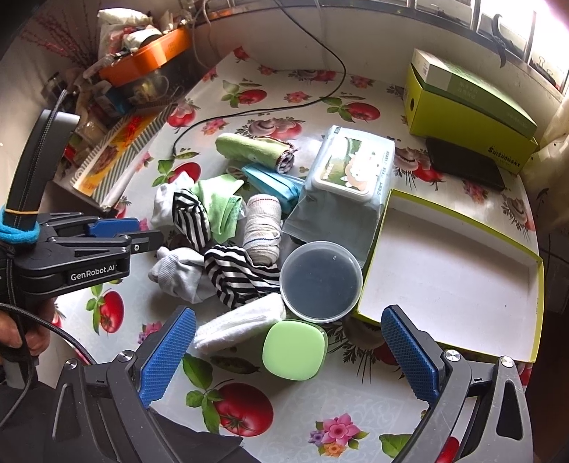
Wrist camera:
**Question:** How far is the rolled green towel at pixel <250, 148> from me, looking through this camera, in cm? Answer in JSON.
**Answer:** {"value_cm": 28.7}

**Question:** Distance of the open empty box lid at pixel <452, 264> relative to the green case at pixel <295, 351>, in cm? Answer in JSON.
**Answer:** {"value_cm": 21.5}

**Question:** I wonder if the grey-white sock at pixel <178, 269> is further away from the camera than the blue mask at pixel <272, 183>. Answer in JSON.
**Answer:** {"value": false}

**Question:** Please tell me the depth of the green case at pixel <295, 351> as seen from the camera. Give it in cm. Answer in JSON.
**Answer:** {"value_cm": 15.8}

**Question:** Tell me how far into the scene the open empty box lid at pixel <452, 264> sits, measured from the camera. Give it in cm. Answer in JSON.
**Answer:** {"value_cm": 22.0}

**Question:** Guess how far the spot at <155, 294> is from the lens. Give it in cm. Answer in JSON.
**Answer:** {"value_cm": 26.2}

